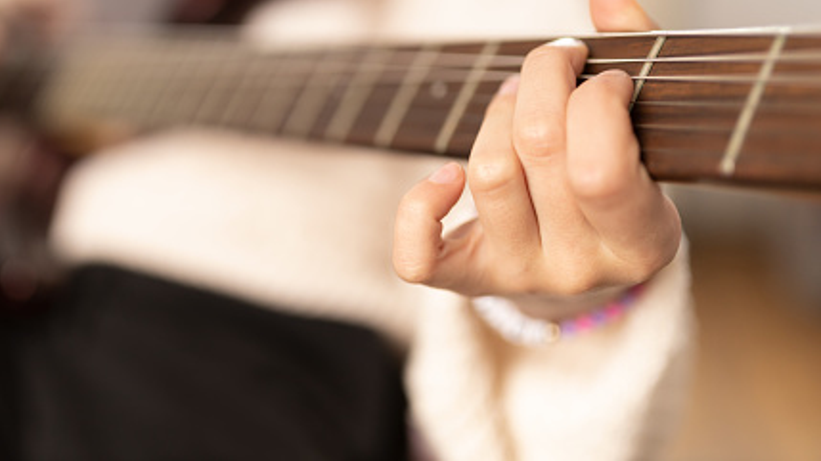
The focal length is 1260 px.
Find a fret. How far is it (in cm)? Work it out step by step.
Position in the image: (751, 109)
Edges: (724, 175), (781, 33)
Apparent size = √((781 - 724)² + (175 - 33)²) = 153 px
Real size ≈ 4.5 cm
Distance from the camera = focal length × real size / apparent size = 1260 × 4.5 / 153 = 37.1 cm
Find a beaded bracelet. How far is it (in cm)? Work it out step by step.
Position in the image: (550, 329)
Edges: (488, 324), (634, 303)
Apparent size = √((634 - 488)² + (324 - 303)²) = 148 px
Real size ≈ 6.0 cm
Distance from the camera = focal length × real size / apparent size = 1260 × 6.0 / 148 = 51.1 cm
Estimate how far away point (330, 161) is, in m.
0.758
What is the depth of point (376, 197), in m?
0.738
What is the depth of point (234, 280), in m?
0.730
